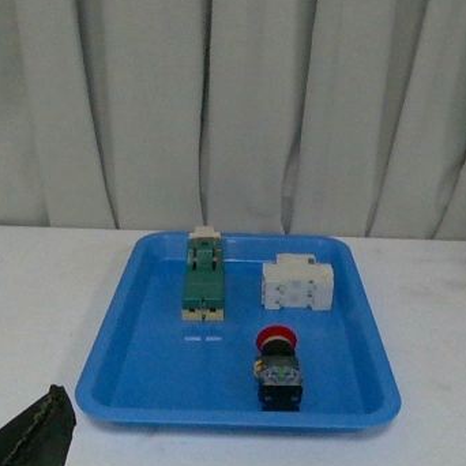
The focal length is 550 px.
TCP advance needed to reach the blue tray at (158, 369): 12.7 in
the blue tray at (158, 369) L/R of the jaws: left
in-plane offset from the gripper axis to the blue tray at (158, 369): left by 3.1 in; down by 10.1 in
